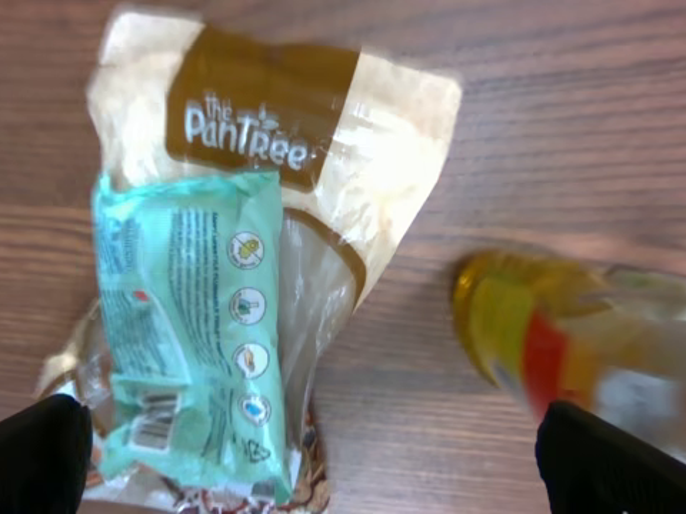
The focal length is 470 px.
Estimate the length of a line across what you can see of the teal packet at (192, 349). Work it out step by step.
True span ≈ 12.3 cm
Edge pixels: (188, 181), (196, 486)
Apparent span = √((196 - 188)² + (486 - 181)²) = 305 px
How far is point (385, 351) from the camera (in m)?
0.228
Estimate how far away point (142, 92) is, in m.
0.188
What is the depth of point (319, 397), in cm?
23.2
